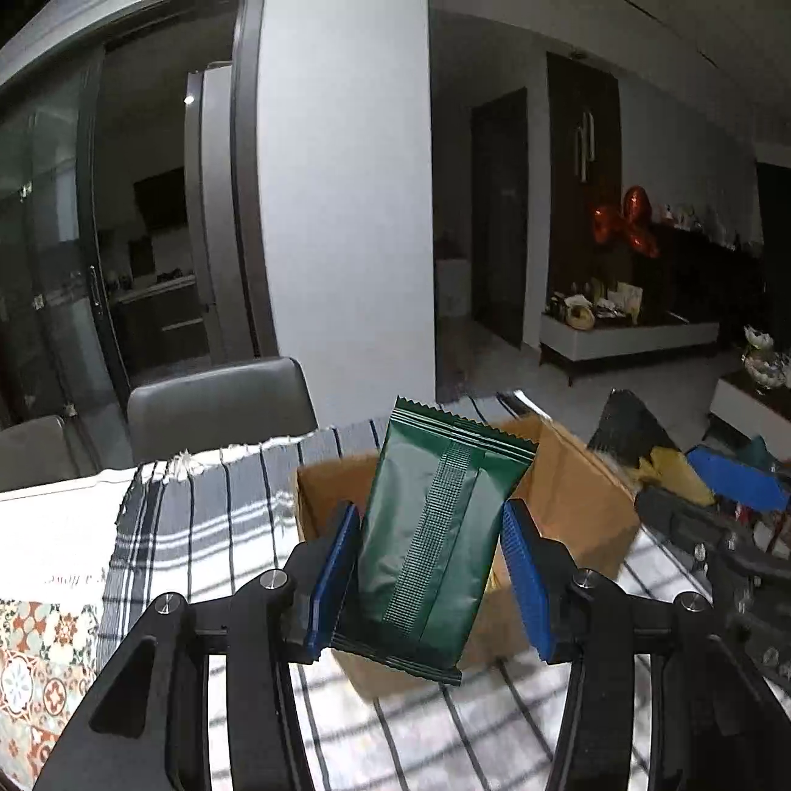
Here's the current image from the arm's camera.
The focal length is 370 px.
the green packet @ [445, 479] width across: 42mm
